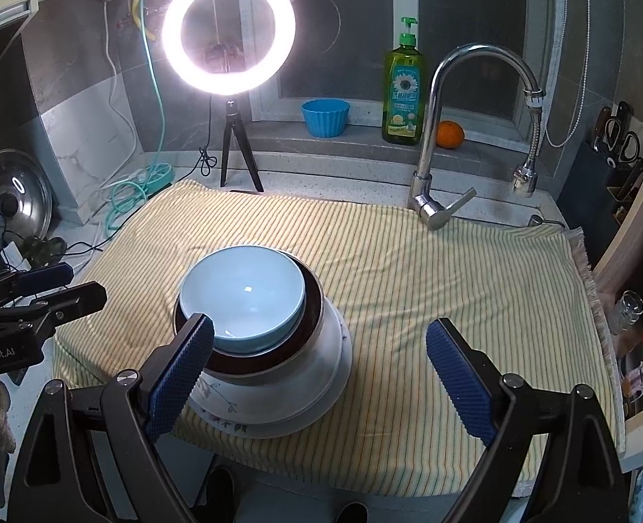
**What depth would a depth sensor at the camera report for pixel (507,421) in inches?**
Approximately 2.3in

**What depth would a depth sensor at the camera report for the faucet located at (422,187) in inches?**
Approximately 18.4in

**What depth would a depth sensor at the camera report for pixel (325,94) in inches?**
Approximately 25.9in

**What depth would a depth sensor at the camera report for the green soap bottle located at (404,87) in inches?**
Approximately 19.4in

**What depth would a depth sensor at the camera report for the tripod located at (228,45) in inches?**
Approximately 17.2in

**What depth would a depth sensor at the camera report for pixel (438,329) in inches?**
Approximately 4.2in

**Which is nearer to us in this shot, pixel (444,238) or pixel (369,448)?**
Pixel (369,448)

